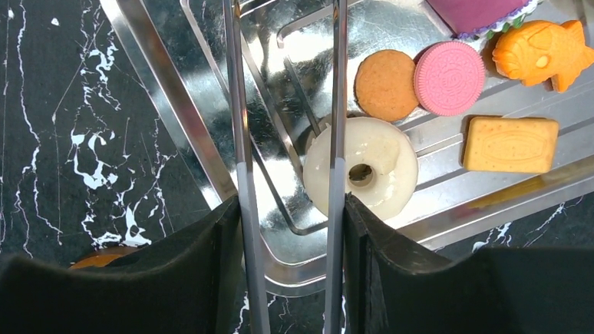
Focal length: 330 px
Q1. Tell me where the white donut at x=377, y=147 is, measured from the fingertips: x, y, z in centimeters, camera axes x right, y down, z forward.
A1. (4.7, -2.6, 4.1)

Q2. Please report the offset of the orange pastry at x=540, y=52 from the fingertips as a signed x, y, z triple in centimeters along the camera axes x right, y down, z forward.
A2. (14.0, -8.0, 3.9)

